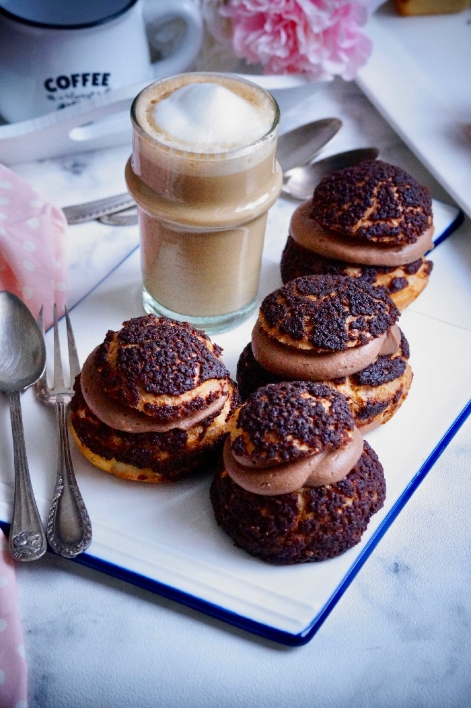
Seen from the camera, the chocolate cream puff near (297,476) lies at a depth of 0.384 meters.
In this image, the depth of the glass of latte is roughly 0.443 meters.
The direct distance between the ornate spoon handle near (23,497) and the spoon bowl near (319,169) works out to 0.245 meters.
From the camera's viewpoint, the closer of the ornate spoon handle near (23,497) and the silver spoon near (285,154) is the ornate spoon handle.
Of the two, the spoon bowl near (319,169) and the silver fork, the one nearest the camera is the silver fork.
